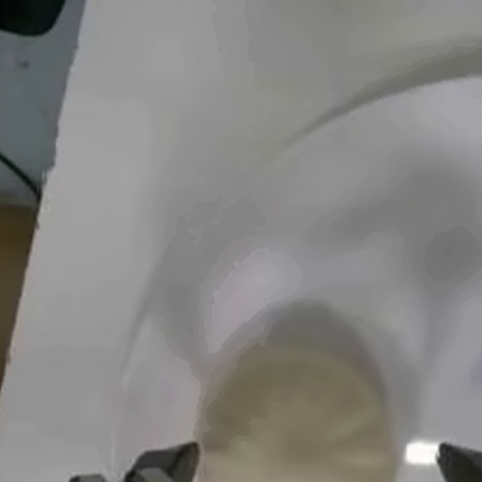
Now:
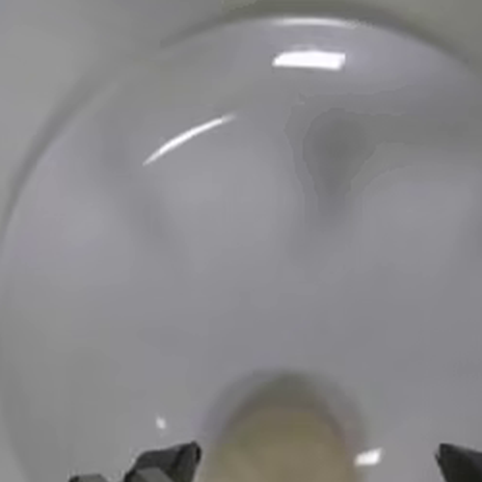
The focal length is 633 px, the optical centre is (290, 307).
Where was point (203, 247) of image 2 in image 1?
[388, 346]
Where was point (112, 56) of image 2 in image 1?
[315, 90]
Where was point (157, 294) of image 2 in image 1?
[321, 393]
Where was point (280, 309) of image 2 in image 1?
[471, 438]
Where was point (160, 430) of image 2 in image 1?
out of view
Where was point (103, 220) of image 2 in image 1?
[273, 296]
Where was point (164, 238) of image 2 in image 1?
[343, 327]
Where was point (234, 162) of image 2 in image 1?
[447, 246]
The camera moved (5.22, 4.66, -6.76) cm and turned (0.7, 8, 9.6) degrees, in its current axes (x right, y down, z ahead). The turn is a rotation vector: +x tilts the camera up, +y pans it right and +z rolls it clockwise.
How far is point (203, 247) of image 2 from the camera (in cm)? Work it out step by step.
In image 1: (388, 346)
Lens distortion: small
Corrected for the turn = (388, 346) rotated by (-0.7, -8, -9.6) degrees = (305, 344)
Parallax in x = 305 - 203 = 102 px
Pixels from centre = 305 - 290 = 15 px
Depth = (focal length * move right - pixels from centre * move ahead) / parallax = (633 * 5.22 - 15 * (-6.76)) / 102 = (3304.26 - (-101.4)) / 102 = 3405.66 / 102 = 33.4 cm
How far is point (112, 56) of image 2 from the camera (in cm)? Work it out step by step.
In image 1: (315, 90)
Lens distortion: small
Corrected for the turn = (315, 90) rotated by (-0.7, -8, -9.6) degrees = (191, 103)
Parallax in x = 191 - 112 = 79 px
Pixels from centre = 191 - 290 = -99 px
Depth = (focal length * move right - pixels from centre * move ahead) / parallax = (633 * 5.22 - (-99) * (-6.76)) / 79 = (3304.26 - 669.24) / 79 = 2635.02 / 79 = 33.4 cm
